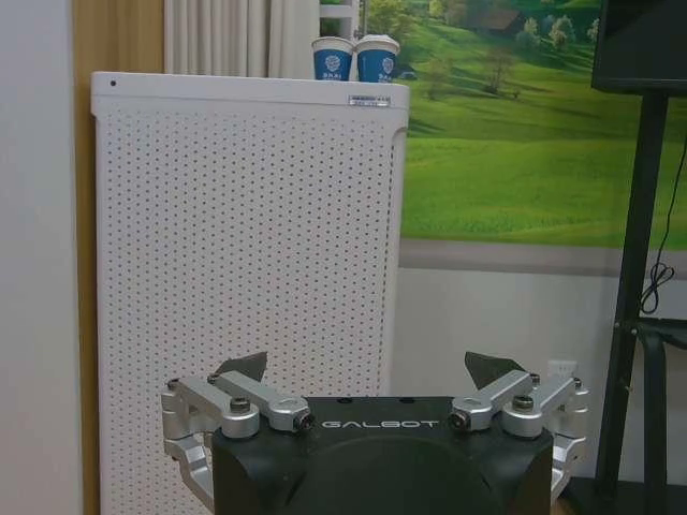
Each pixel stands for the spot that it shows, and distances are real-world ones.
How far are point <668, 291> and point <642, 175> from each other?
0.38 m.

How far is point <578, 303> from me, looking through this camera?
1.22 m.

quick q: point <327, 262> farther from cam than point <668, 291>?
No.

